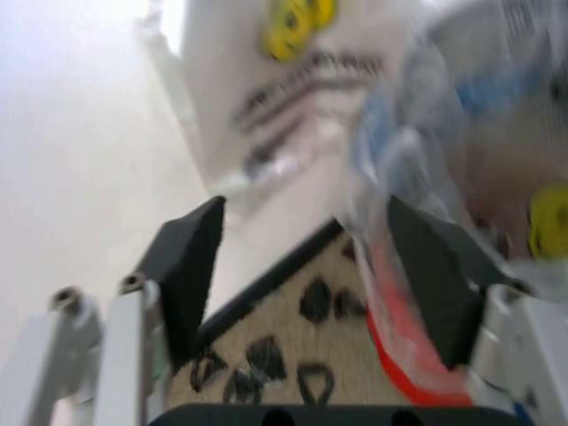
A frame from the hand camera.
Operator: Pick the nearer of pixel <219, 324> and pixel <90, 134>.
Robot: Pixel <90, 134>
